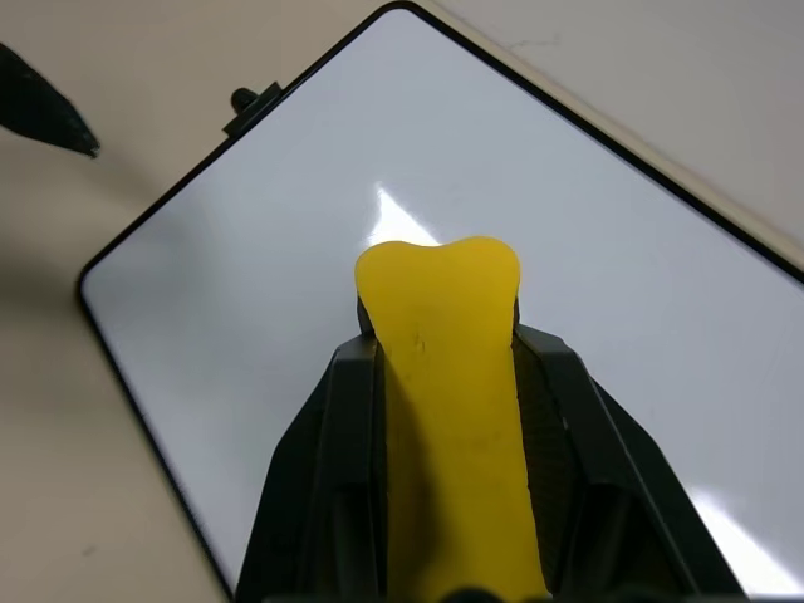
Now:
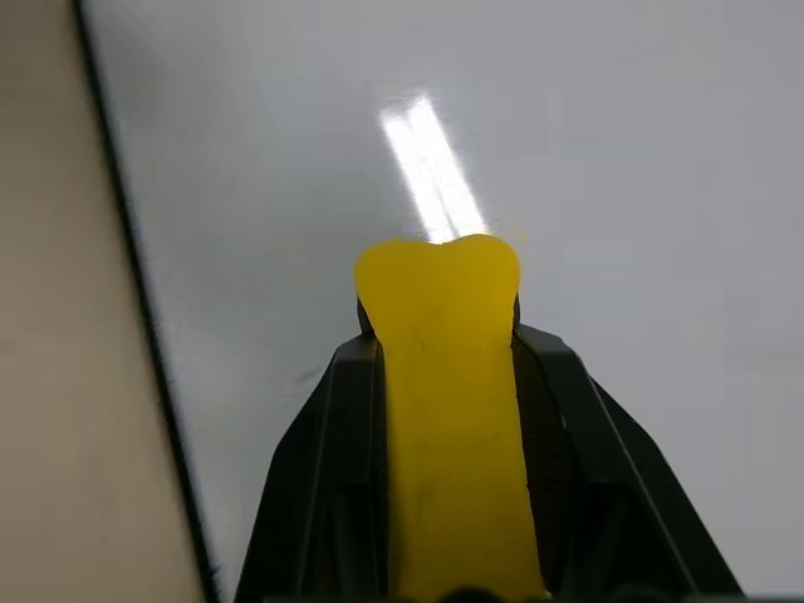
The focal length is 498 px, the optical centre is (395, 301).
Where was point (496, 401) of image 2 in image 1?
moved
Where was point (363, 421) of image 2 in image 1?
on the gripper
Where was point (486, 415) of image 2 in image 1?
moved
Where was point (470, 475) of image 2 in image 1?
moved
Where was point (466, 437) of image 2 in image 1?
moved
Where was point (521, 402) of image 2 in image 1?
on the gripper
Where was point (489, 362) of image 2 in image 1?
moved
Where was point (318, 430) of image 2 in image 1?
on the gripper
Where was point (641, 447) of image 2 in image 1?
on the gripper
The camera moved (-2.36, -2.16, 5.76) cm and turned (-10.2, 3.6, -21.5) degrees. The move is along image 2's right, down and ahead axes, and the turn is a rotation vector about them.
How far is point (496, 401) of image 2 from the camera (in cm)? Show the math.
Match in image 1: it moved, so can't triangulate
Estimated depth ≈ 8.2 cm
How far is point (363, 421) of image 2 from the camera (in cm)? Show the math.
Match in image 1: it moves with the camera, so can't triangulate
Estimated depth ≈ 6.7 cm
